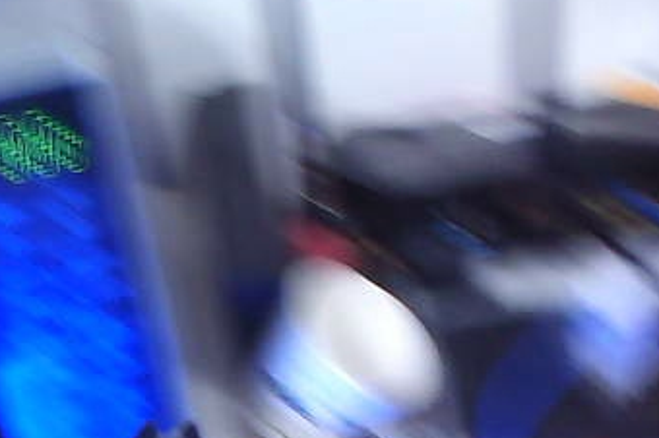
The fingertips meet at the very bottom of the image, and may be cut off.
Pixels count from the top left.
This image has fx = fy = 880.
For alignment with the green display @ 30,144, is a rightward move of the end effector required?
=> No.
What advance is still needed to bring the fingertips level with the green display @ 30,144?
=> 22.6 centimeters.
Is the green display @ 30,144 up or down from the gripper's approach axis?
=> Down.
